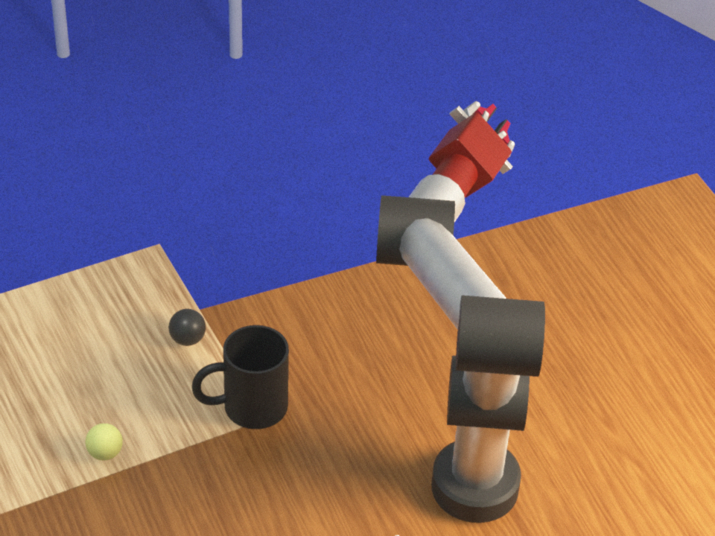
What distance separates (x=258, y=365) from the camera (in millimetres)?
1963

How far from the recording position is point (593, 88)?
3858 mm

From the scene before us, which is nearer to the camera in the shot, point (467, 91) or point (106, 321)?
point (106, 321)

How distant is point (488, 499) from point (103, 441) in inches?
16.22

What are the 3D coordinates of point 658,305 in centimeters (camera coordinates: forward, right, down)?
(209.6, 36.0, 4.5)

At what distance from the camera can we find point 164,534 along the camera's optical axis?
1832 millimetres

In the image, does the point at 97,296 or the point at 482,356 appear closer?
the point at 482,356

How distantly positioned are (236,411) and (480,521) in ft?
0.964

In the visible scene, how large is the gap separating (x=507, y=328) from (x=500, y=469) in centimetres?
27.2

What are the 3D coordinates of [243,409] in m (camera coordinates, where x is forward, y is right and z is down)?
(1.916, -0.124, 0.155)

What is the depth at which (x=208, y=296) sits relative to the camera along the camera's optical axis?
3.364 m

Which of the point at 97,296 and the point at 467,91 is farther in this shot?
the point at 467,91

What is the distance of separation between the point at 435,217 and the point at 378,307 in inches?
11.65

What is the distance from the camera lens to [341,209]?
11.651 feet

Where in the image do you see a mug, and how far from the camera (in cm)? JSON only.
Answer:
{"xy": [249, 388], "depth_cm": 188.9}

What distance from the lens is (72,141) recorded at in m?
3.668

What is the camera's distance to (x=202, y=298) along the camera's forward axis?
132.30 inches

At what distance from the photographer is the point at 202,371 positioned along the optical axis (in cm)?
189.1
